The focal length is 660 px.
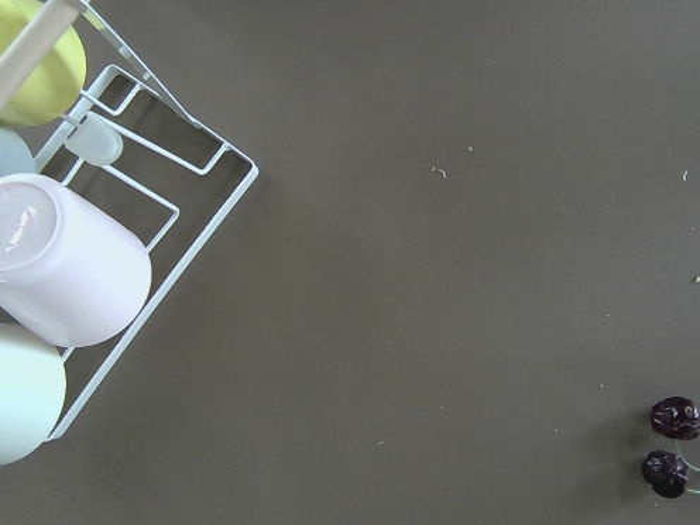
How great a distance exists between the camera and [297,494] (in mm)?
427

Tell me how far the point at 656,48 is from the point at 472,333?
24.1cm

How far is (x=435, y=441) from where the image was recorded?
42.7 centimetres

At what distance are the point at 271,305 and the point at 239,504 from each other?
0.129 meters

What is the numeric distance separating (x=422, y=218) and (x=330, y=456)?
169 mm

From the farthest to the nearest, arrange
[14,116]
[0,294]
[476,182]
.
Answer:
1. [476,182]
2. [14,116]
3. [0,294]

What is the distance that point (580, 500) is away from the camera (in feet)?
1.370

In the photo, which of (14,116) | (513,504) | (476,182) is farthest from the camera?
(476,182)

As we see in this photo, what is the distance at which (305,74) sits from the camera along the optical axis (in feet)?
1.530

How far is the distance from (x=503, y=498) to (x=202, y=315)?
0.752 ft

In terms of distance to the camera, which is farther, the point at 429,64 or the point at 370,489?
the point at 429,64

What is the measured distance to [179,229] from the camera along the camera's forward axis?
45.4 centimetres

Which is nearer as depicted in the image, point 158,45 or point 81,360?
point 81,360

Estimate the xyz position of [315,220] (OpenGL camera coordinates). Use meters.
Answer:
(-0.024, 0.029, -0.451)

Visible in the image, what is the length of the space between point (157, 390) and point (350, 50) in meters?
0.271

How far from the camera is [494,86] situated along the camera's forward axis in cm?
45.8

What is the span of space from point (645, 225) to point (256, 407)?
0.943ft

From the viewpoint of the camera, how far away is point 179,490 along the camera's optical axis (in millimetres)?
431

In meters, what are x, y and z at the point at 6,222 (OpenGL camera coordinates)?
(-0.154, 0.018, -0.296)

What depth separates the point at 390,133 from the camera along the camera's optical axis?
457 mm

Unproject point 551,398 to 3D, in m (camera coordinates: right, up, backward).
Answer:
(0.131, -0.088, -0.427)

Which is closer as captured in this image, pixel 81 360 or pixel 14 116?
pixel 14 116

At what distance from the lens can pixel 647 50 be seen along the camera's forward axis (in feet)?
1.494
